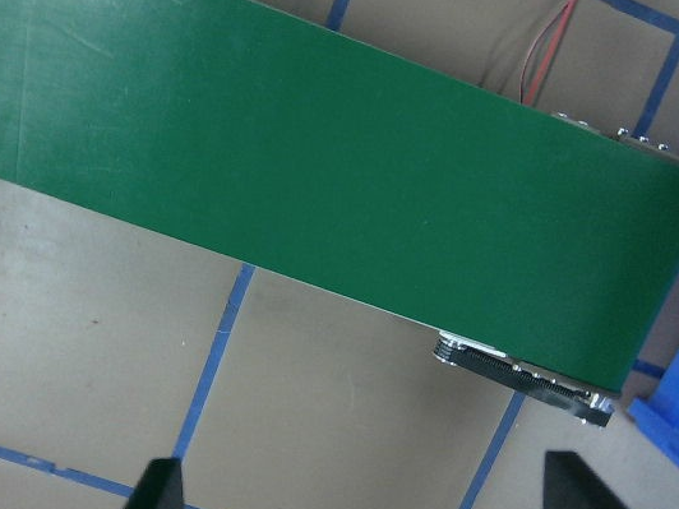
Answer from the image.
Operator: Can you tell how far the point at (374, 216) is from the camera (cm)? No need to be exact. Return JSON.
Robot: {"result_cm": 37}
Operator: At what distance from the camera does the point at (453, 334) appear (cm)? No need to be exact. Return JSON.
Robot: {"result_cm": 39}
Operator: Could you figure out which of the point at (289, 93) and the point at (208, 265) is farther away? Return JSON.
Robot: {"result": "point at (208, 265)"}
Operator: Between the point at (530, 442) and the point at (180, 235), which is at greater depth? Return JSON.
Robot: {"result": "point at (530, 442)"}
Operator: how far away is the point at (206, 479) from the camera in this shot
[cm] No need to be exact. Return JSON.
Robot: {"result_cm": 48}
